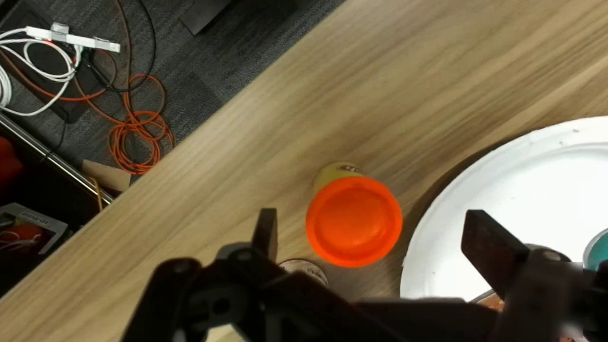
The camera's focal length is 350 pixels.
Query: I need to know which is nearer the camera, the orange-lidded yellow tub seen at 354,222 or the surface at 86,159.
Options: the orange-lidded yellow tub seen at 354,222 | the surface at 86,159
Result: the orange-lidded yellow tub seen at 354,222
Query: Is the surface at 347,250 less than 10 centimetres from the camera?
Options: Yes | No
Result: No
Query: Give the 3D distance separating the surface at 281,188 and the orange-lidded yellow tub seen at 354,222.
Options: 6.6 centimetres | 4.2 centimetres
Result: 6.6 centimetres
Query: Depth reading at the surface at 20,101?
Options: 123.6 centimetres | 222.1 centimetres
Result: 123.6 centimetres
Query: Need to know if the surface at 21,167 is further from the camera than the surface at 274,216.
Options: Yes | No
Result: Yes
Query: So how far away from us is the surface at 281,188 in this picture?
Options: 23.3 centimetres | 10.8 centimetres
Result: 23.3 centimetres
